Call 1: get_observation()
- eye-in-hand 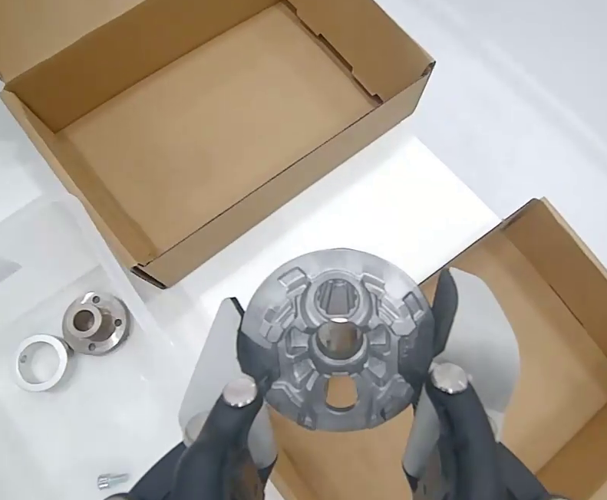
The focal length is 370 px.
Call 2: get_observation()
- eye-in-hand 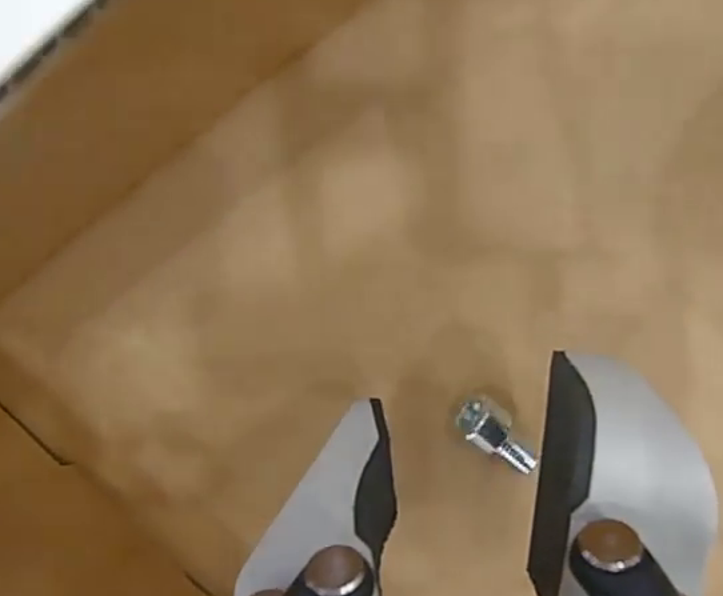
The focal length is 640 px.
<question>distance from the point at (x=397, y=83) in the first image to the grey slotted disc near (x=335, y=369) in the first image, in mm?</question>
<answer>358 millimeters</answer>
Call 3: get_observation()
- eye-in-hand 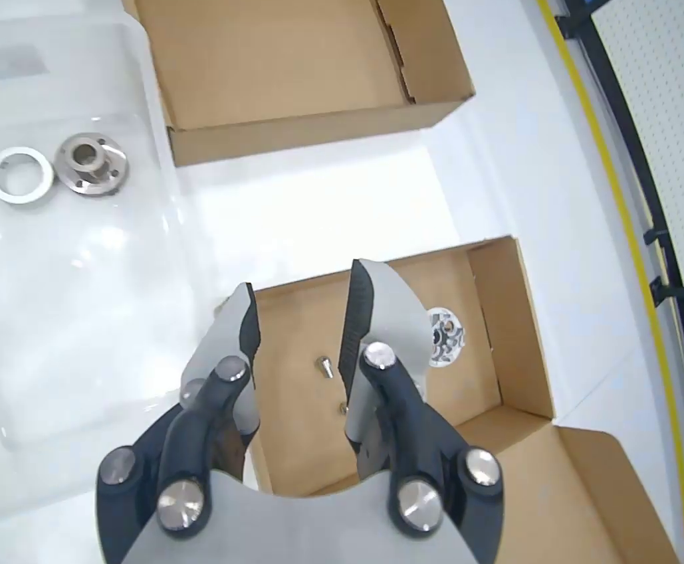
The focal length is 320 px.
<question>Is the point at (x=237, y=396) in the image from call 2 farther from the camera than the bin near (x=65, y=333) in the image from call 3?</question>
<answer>no</answer>
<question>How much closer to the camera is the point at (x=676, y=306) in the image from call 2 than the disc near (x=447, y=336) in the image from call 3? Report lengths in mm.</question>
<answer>191 millimeters</answer>
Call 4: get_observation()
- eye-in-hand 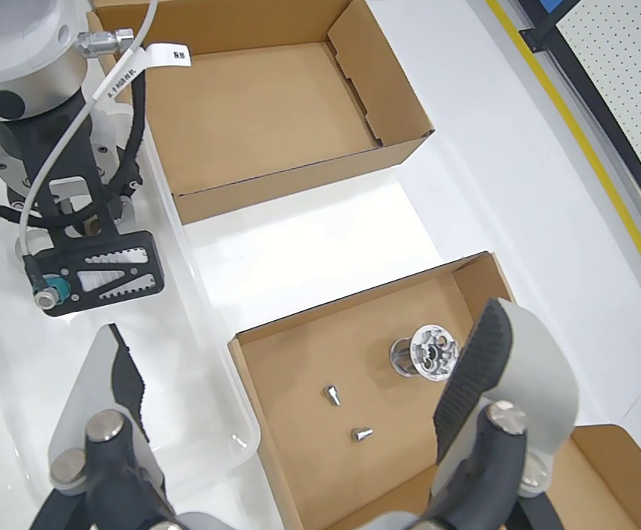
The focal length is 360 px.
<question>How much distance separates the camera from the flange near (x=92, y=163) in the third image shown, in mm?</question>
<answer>242 millimeters</answer>
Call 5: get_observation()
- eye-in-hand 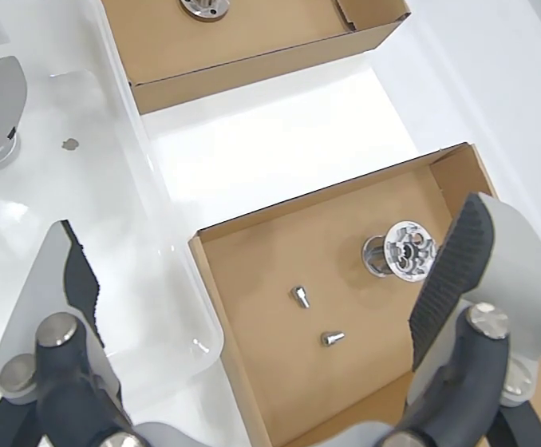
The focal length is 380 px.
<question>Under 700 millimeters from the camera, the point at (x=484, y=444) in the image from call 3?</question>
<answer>yes</answer>
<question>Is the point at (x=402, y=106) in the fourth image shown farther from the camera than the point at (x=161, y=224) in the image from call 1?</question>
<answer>yes</answer>
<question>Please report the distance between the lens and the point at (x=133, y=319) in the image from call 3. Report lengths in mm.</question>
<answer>262 millimeters</answer>
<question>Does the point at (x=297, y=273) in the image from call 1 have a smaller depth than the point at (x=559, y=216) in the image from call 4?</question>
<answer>yes</answer>
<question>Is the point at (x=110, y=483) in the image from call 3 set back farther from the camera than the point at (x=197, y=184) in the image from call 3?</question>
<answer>no</answer>
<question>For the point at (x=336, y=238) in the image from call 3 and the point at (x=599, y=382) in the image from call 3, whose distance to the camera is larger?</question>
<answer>the point at (x=599, y=382) in the image from call 3</answer>
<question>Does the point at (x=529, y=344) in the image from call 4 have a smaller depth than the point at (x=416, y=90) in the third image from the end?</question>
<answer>yes</answer>
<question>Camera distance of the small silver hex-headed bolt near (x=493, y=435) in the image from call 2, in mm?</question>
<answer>141 millimeters</answer>
